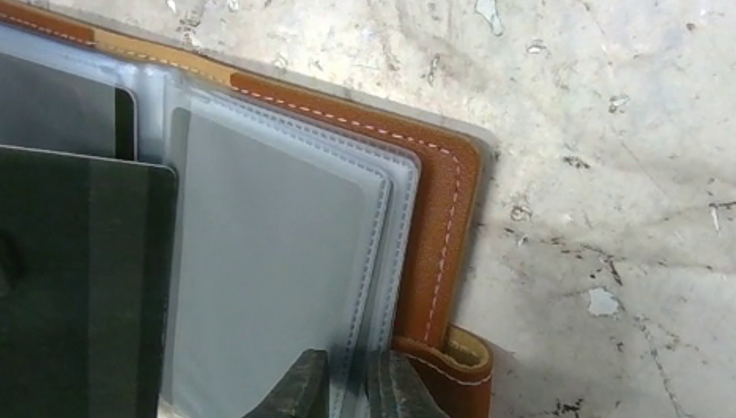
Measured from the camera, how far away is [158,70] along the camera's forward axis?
0.528 ft

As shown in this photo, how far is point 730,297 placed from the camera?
116mm

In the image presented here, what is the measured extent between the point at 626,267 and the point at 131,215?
112 millimetres

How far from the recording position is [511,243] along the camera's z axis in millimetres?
134

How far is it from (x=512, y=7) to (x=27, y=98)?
127mm

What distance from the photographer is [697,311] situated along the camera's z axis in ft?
0.392

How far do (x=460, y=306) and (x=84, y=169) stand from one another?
92 mm

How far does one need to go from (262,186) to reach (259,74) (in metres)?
0.024

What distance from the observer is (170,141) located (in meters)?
0.161

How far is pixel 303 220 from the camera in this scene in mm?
147

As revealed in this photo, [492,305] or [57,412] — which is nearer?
[492,305]

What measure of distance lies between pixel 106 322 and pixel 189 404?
0.103 ft

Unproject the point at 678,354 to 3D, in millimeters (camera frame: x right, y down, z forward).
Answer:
(58, 27, 123)

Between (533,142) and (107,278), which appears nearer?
(533,142)

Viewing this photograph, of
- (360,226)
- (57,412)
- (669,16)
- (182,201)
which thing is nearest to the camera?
(669,16)

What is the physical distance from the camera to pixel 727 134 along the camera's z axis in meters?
0.110

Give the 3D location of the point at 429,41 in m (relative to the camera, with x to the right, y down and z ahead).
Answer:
(0.012, -0.031, 0.132)

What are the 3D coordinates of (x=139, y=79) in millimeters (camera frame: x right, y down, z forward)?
(-53, -29, 162)

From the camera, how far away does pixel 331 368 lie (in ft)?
0.499

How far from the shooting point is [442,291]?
0.138 metres

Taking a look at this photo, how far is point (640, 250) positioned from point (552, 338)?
26mm

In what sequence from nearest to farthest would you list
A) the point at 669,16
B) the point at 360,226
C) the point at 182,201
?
the point at 669,16, the point at 360,226, the point at 182,201

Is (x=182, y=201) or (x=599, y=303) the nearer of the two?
(x=599, y=303)
